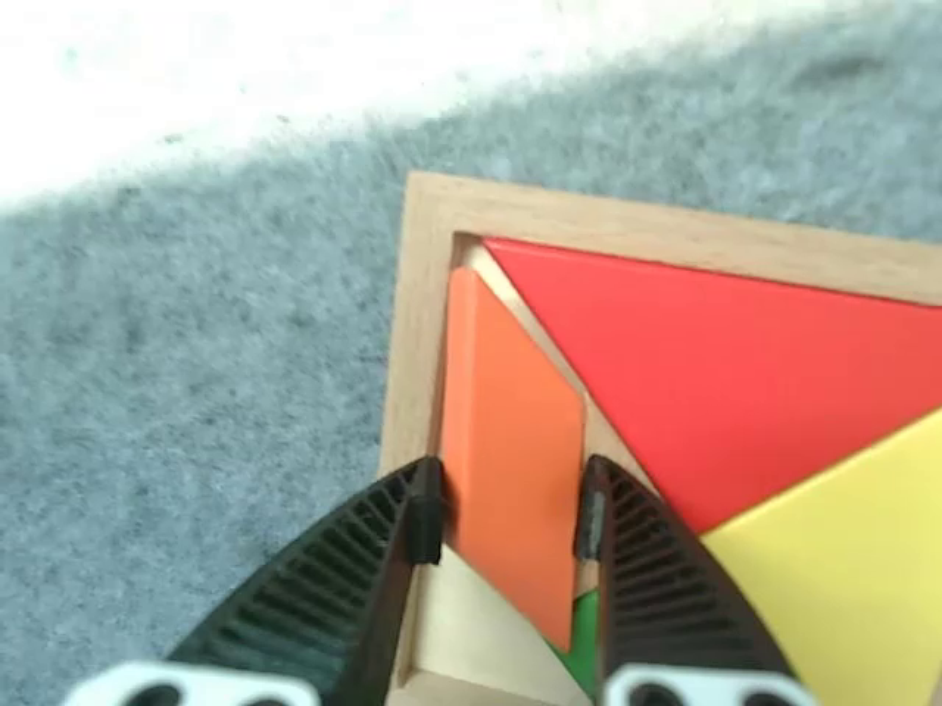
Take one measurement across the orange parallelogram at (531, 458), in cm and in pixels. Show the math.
True span ≈ 2.7 cm
Opposite edges: (439, 453), (581, 462)
Span in the image = √((581 − 439)² + (462 − 453)²) = 142 px
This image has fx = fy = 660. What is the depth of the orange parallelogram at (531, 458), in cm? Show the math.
Distance = focal length × true span / span in the image = 660 × 2.7 / 142 = 12.5 cm
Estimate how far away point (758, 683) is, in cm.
7.5
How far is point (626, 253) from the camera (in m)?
0.117
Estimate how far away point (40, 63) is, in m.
0.140
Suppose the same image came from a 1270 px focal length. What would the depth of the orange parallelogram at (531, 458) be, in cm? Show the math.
Distance = focal length × true span / span in the image = 1270 × 2.7 / 142 = 24.1 cm
